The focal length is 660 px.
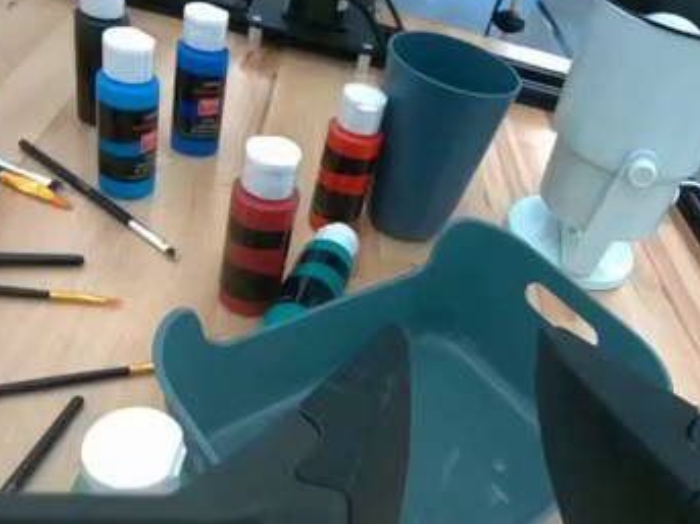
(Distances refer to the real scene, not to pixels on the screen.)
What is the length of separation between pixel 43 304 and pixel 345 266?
15.7 centimetres

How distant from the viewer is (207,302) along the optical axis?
378 millimetres

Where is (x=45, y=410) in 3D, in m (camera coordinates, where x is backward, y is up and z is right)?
(-0.306, -0.066, -0.133)

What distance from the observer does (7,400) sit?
1.007 feet

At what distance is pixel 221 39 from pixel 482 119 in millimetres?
176

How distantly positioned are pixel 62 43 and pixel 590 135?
428mm

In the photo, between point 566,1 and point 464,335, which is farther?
point 566,1

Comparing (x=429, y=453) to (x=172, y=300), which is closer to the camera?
(x=429, y=453)

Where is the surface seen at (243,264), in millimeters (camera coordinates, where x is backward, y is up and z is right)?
(-354, -1, -54)

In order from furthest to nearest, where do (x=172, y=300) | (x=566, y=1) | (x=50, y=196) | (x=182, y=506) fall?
(x=566, y=1) > (x=50, y=196) > (x=172, y=300) > (x=182, y=506)

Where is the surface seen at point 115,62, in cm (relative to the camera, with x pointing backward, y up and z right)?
(-37.7, 10.9, -12.6)

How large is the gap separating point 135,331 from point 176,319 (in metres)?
0.11

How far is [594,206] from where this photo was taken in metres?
0.42

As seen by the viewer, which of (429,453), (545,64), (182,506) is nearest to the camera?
(182,506)

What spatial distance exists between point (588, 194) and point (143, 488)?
13.19 inches

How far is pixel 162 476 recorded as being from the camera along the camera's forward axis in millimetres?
191

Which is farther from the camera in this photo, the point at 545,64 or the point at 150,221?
the point at 545,64

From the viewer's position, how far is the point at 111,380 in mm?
326

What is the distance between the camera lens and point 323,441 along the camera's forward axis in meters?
0.07

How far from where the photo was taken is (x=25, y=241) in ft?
1.26

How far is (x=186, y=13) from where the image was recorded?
43.0cm

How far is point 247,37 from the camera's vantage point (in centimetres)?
65.8

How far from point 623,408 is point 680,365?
0.40 m
